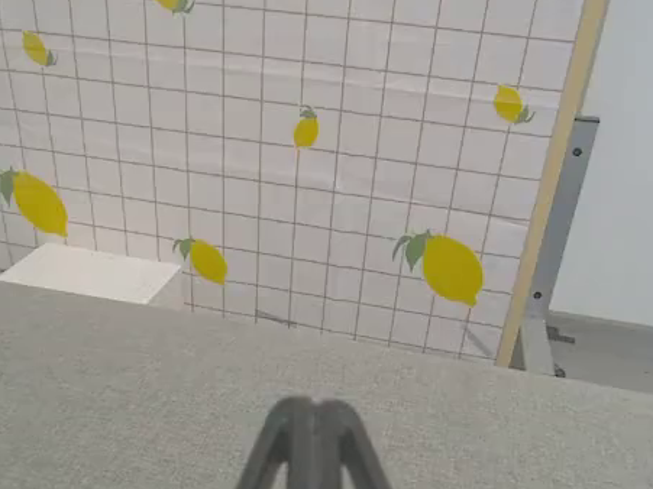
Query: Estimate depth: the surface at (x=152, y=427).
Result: 0.338m
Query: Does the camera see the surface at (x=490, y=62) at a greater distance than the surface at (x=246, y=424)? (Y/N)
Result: Y
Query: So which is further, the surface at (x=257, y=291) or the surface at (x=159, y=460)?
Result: the surface at (x=257, y=291)
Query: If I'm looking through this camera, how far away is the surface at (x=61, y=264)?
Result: 0.988m
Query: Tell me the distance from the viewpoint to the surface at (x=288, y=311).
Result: 0.983m
